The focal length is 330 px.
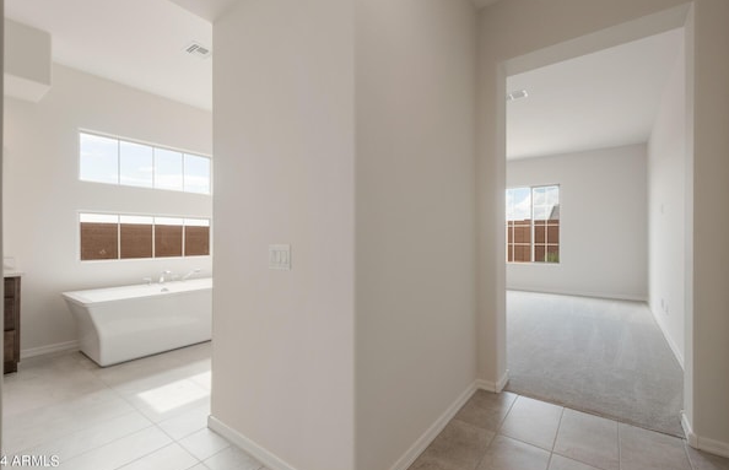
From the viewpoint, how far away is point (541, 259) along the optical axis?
753 cm

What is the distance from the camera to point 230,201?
2.07m

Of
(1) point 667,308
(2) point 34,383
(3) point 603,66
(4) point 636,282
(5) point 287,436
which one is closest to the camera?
(5) point 287,436

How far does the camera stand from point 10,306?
3.02 m

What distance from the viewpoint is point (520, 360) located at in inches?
128

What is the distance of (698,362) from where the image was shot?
1902mm

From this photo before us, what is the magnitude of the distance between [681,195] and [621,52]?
154cm

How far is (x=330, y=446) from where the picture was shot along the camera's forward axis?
1563 millimetres

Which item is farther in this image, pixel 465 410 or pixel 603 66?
pixel 603 66

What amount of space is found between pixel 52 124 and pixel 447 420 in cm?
487

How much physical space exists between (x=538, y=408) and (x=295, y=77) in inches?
107

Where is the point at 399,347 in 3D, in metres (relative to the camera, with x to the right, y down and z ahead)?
(0.19, 0.60, 1.77)

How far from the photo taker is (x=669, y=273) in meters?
3.98

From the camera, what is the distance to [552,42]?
2.32m

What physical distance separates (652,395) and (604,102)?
3.72 metres

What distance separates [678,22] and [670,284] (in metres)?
3.15

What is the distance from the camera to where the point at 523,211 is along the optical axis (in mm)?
7798

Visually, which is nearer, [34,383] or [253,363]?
[253,363]

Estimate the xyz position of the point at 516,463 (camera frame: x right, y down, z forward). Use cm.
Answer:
(83, 125, 182)

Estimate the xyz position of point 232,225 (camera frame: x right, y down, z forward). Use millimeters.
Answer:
(-827, -63, 2058)

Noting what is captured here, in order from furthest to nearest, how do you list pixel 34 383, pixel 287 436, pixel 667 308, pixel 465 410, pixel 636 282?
pixel 636 282, pixel 667 308, pixel 34 383, pixel 465 410, pixel 287 436

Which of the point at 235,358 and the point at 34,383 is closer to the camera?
the point at 235,358

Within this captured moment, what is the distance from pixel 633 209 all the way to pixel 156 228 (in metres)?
8.34
